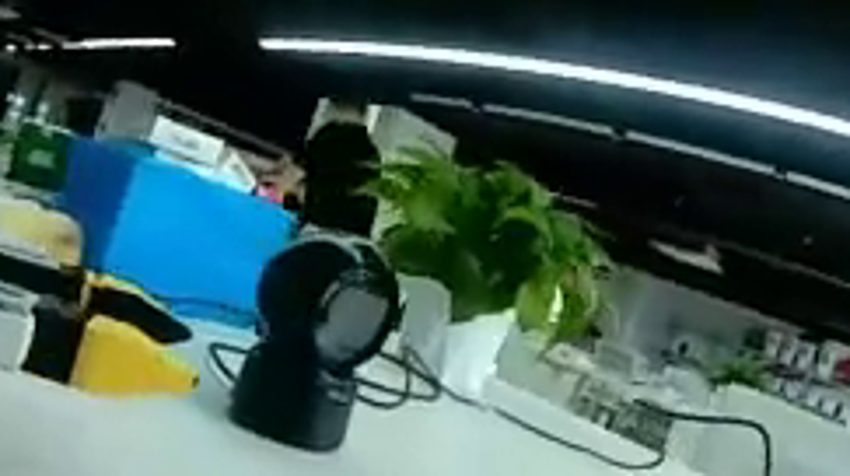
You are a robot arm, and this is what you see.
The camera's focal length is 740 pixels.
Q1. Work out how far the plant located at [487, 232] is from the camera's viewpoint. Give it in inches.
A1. Looks like 35.5in.

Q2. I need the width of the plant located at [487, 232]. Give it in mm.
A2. Best guess: 199mm.

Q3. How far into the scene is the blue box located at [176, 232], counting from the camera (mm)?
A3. I'd estimate 733mm.

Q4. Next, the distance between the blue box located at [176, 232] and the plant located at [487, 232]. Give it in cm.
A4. About 38.6cm.

